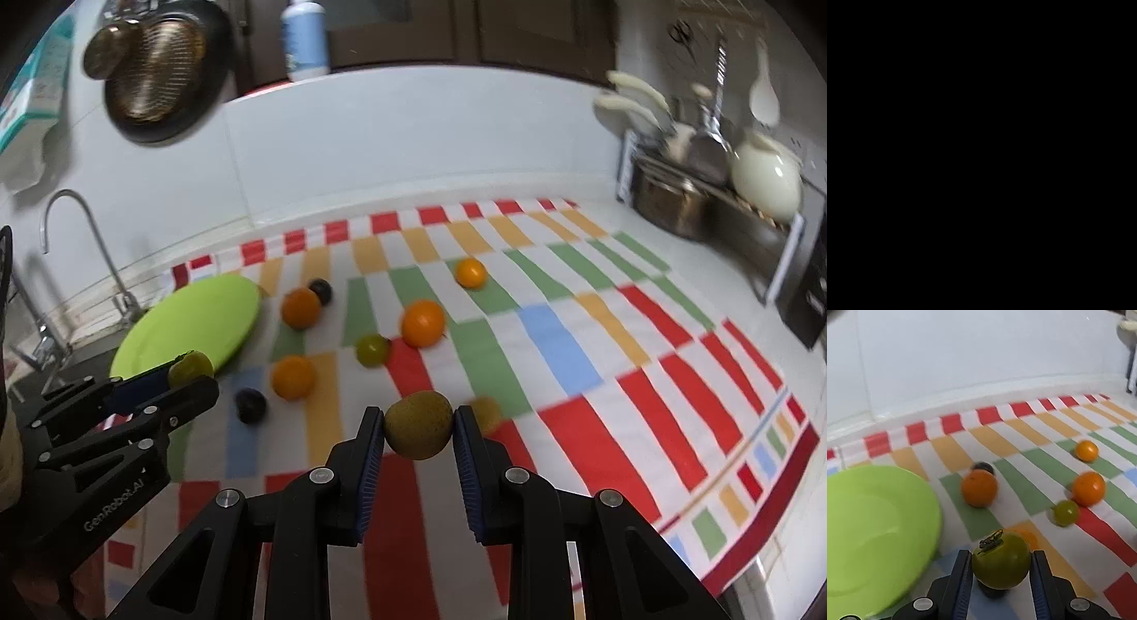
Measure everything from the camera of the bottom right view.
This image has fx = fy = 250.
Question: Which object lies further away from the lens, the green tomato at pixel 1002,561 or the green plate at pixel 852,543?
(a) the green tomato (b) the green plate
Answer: b

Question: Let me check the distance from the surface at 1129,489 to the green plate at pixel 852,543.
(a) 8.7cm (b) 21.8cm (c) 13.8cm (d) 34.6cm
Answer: d

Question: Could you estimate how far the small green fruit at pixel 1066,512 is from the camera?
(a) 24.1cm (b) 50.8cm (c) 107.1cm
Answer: a

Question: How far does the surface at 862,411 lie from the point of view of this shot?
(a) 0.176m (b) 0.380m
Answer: b

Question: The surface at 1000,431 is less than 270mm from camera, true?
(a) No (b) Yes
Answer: a

